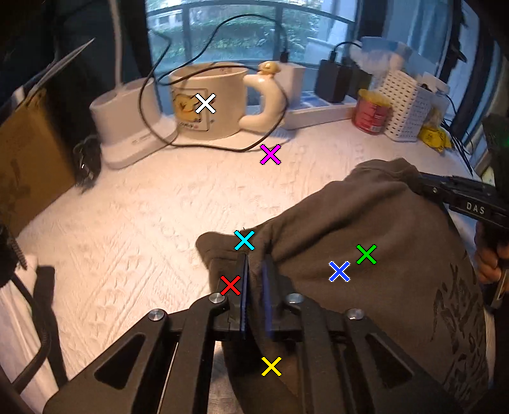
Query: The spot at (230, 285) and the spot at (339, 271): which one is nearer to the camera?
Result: It's the spot at (230, 285).
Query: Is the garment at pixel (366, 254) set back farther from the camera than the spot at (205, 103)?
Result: No.
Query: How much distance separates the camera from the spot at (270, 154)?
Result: That's 206 mm.
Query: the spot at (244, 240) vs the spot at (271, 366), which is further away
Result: Looks like the spot at (244, 240).
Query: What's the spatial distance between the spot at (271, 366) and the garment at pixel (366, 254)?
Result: Around 88 mm.
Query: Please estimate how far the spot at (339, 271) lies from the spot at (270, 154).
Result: roughly 143 mm
